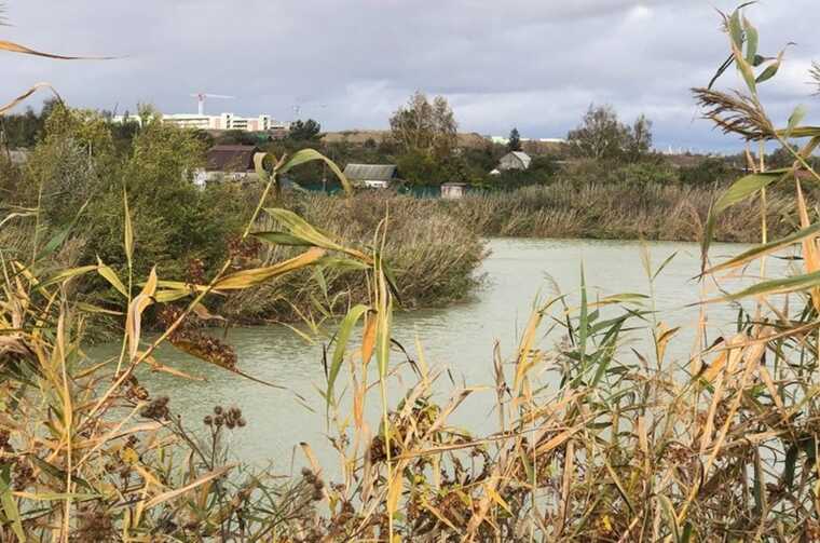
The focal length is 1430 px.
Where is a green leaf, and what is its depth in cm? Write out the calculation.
Location: (342, 347)
Edges: (328, 408), (356, 306)
Size in pixels = √((356 − 328)² + (408 − 306)²) = 106 px
Actual size ≈ 24.0 cm
Distance from the camera = focal length × actual size / size in pixels = 1430 × 24.0 / 106 = 323.8 cm
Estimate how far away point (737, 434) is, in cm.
339.1
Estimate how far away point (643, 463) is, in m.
3.412
